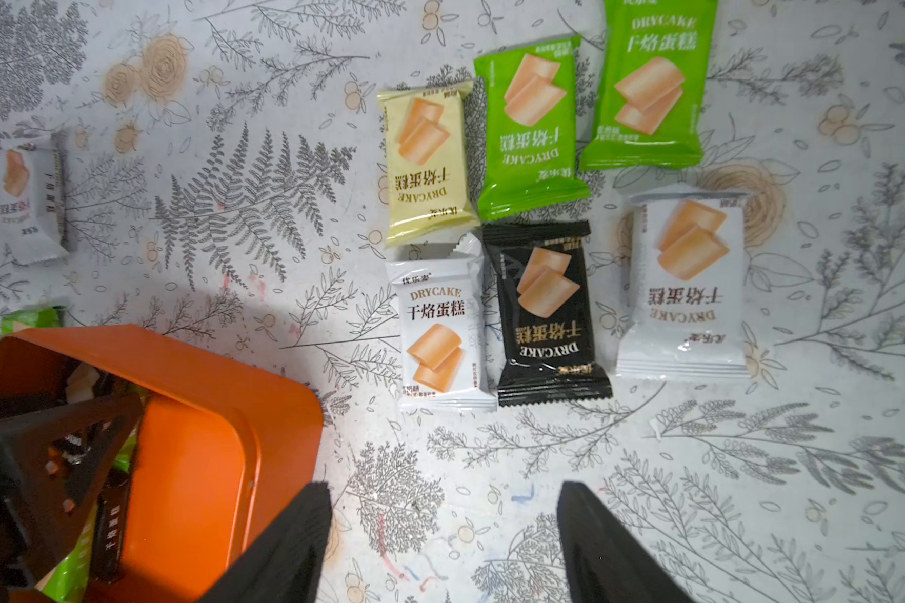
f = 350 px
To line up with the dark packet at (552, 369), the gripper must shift right.
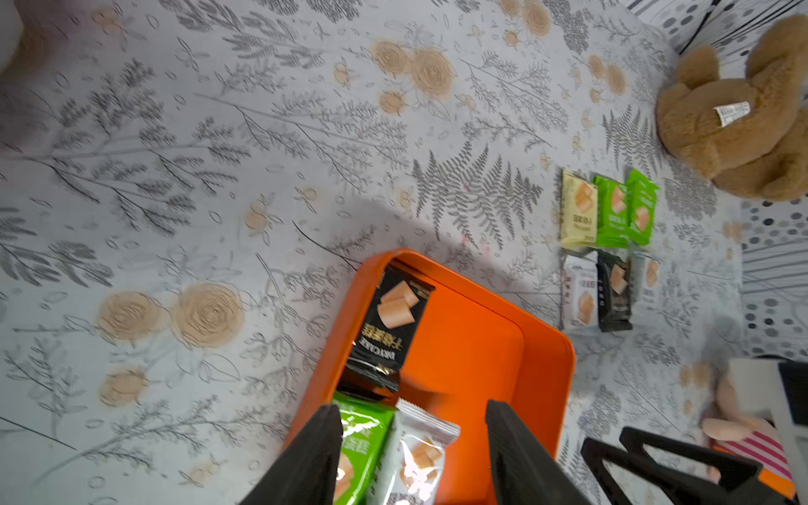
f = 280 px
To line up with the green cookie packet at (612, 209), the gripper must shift right.
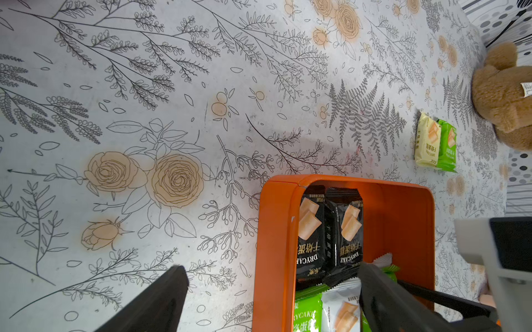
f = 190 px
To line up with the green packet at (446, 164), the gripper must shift right.
